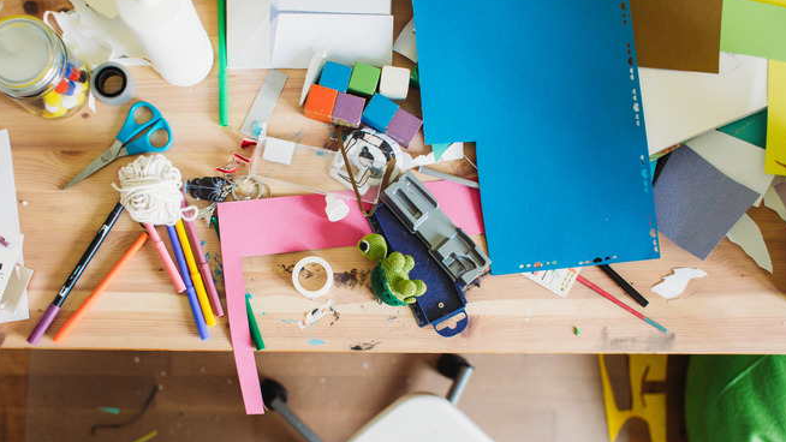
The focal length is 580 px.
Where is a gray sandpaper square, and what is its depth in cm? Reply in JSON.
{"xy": [697, 202], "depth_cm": 60.9}
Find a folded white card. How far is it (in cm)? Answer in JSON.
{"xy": [307, 11], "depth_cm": 61.7}
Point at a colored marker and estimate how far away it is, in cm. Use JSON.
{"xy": [75, 275], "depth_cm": 58.8}
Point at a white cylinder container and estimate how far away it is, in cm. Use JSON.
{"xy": [165, 23], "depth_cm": 50.5}
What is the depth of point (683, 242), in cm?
61.1
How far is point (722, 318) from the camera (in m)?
0.605
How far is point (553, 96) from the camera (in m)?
0.605
